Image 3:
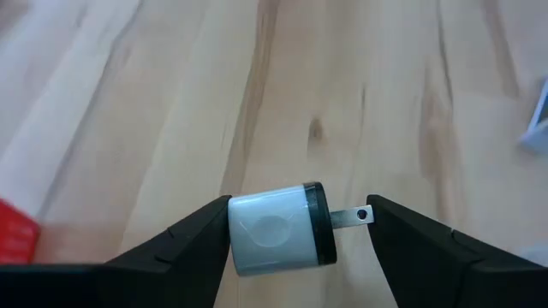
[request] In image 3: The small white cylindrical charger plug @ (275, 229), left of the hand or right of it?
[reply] Left.
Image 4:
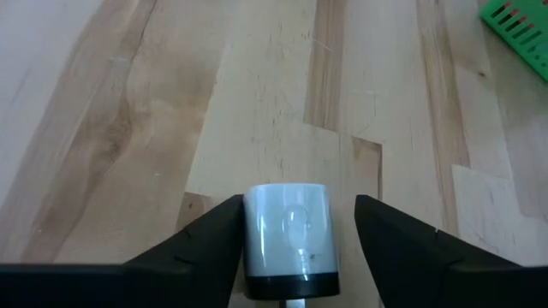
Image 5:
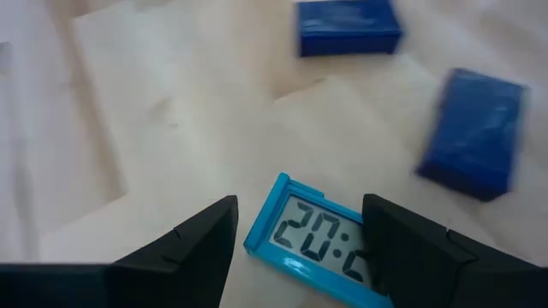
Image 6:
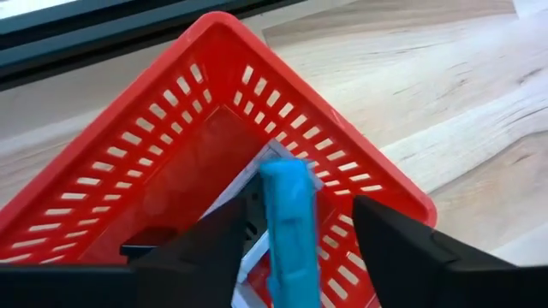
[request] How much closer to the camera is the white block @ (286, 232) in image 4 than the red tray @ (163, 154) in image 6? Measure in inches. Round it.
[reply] 2in.
